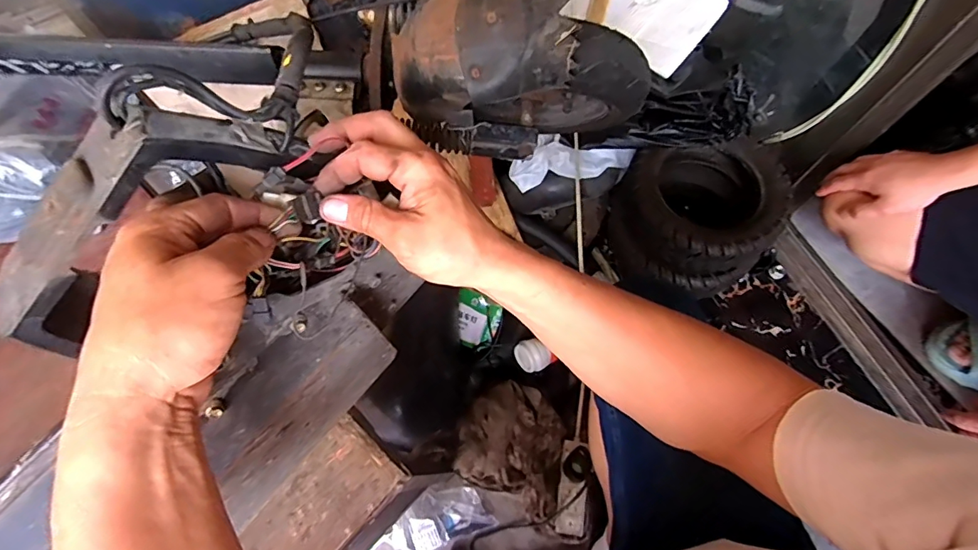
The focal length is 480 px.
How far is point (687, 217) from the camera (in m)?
0.760
